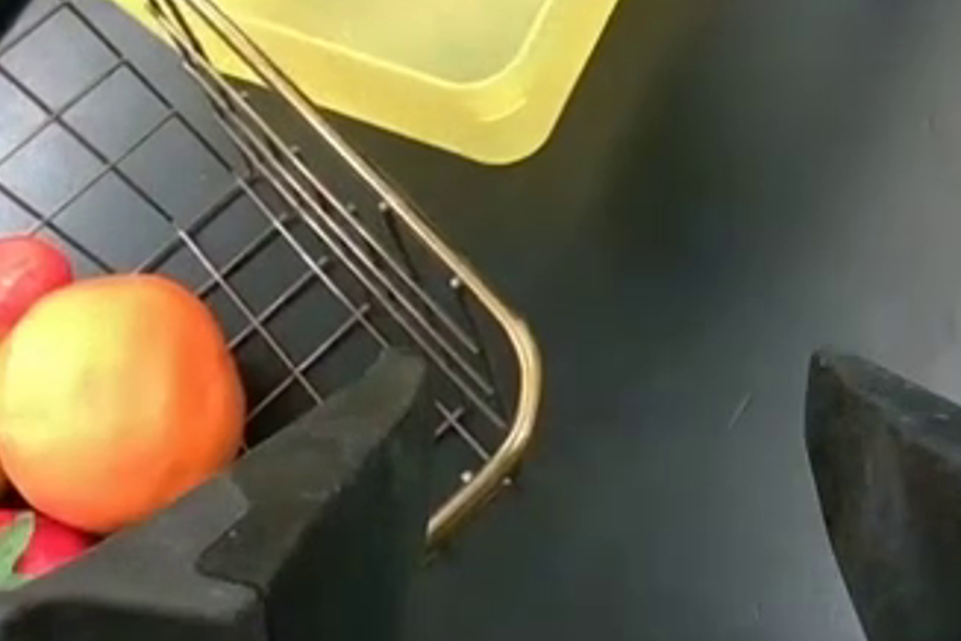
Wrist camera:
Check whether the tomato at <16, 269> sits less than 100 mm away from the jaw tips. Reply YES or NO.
NO
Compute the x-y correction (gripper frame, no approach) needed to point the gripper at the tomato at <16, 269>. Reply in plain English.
It's 177 mm to the left and 61 mm down.
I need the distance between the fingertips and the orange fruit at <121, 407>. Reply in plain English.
Approximately 199 mm.
